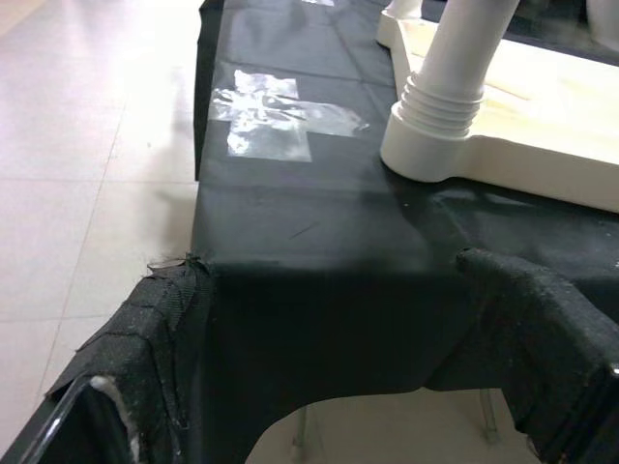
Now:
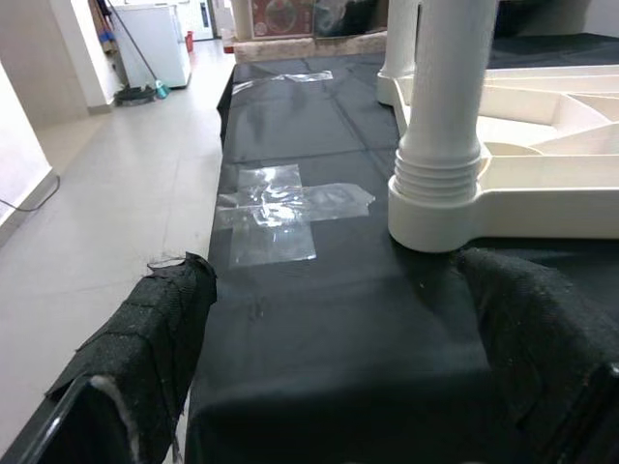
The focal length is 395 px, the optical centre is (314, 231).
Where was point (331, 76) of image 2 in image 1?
[332, 4]
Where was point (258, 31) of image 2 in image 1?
out of view
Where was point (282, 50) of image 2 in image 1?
out of view
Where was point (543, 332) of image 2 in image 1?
on the gripper
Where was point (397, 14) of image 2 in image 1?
out of view
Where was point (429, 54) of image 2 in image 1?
out of view
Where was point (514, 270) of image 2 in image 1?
on the gripper
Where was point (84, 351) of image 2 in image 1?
on the gripper
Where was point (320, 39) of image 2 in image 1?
out of view
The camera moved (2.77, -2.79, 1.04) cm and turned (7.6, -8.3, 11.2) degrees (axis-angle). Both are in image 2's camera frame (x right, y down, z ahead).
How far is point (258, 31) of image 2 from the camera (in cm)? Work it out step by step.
Same point in image 1: out of view, so can't triangulate
Depth by eye ≈ 112.7 cm
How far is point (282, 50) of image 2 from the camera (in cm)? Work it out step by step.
Same point in image 1: out of view, so can't triangulate
Depth by eye ≈ 113.2 cm
